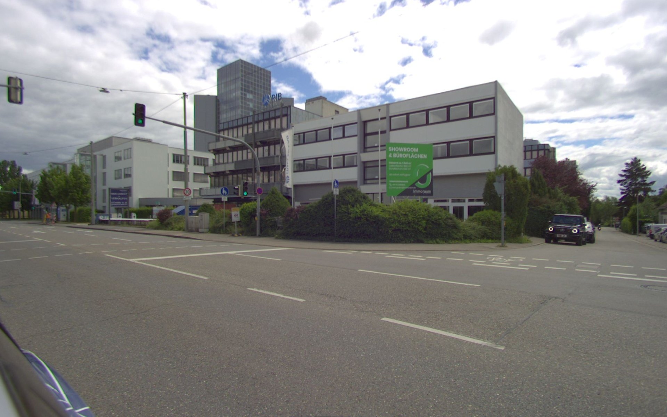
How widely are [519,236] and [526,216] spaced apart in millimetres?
1442

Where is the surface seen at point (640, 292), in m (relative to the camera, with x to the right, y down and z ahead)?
(5.98, 1.59, 6.65)

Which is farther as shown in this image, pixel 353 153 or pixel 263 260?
pixel 353 153

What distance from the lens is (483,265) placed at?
10442mm

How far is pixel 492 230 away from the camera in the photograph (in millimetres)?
19298

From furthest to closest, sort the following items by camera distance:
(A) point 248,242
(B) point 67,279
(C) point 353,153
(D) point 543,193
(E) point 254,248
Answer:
(C) point 353,153 → (D) point 543,193 → (A) point 248,242 → (E) point 254,248 → (B) point 67,279

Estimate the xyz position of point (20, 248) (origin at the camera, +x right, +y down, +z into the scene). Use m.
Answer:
(-14.41, 1.86, 16.22)

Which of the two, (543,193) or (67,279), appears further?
(543,193)

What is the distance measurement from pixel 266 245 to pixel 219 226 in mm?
7762

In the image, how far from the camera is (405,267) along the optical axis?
10.0m

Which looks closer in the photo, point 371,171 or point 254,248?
point 254,248

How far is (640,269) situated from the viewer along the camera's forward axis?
9933 millimetres

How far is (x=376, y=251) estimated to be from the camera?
575 inches

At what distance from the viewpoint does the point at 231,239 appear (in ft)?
68.9

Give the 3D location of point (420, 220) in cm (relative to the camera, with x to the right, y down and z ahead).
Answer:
(450, 63, 1696)

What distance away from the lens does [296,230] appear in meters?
18.7

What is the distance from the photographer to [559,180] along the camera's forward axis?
37.5 m

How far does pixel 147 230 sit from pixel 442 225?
26.9 metres

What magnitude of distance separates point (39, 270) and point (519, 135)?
149ft

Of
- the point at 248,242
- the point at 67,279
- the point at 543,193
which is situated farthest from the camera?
the point at 543,193

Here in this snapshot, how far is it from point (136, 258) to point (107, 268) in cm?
240

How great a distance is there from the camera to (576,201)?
3352 cm

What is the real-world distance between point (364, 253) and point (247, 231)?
33.7 feet
